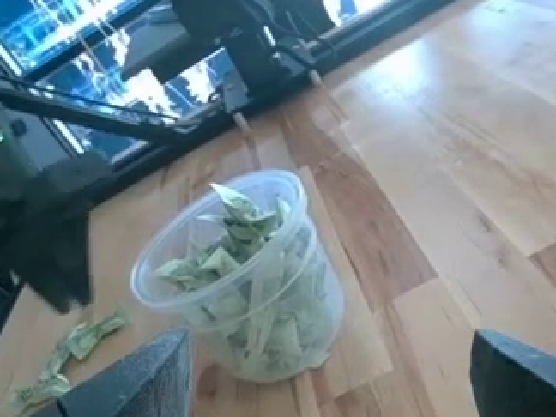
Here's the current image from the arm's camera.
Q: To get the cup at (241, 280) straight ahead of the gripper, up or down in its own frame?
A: down
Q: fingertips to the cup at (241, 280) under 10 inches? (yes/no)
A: yes
